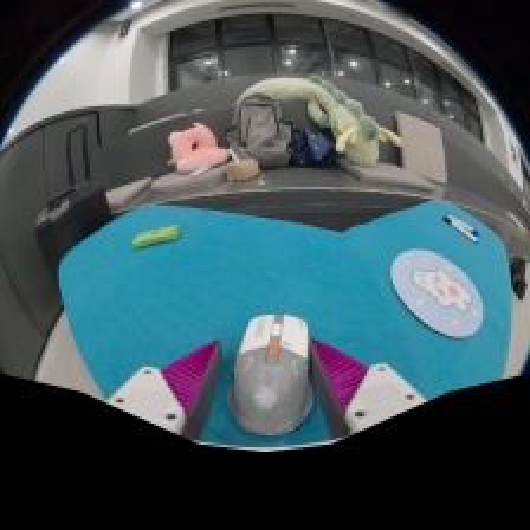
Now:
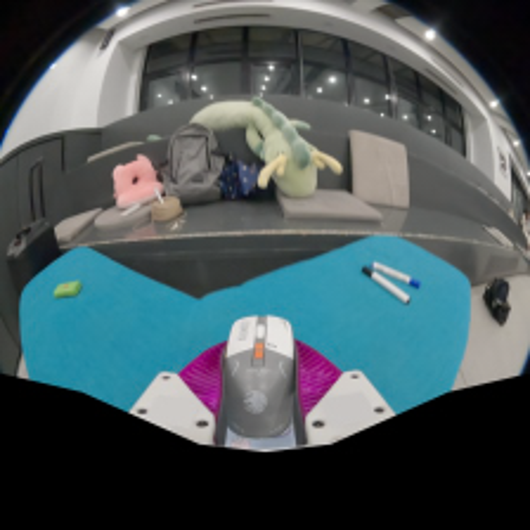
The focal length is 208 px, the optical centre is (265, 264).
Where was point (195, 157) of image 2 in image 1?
[263, 124]
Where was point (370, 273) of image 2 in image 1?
[450, 221]
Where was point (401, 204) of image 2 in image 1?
[441, 180]
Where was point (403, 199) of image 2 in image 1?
[442, 177]
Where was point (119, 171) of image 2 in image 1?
[176, 137]
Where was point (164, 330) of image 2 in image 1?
[334, 252]
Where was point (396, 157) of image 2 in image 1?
[434, 138]
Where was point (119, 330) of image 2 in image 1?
[276, 258]
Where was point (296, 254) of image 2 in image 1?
[379, 211]
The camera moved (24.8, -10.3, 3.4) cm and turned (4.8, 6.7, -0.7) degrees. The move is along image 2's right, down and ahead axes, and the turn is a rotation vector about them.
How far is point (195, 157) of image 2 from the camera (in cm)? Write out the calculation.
Same point in image 1: (263, 124)
Lens distortion: too large to triangulate
Depth ≈ 90.7 cm
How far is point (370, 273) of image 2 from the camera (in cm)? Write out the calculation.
Same point in image 1: (450, 221)
Lens distortion: too large to triangulate
Depth ≈ 44.7 cm
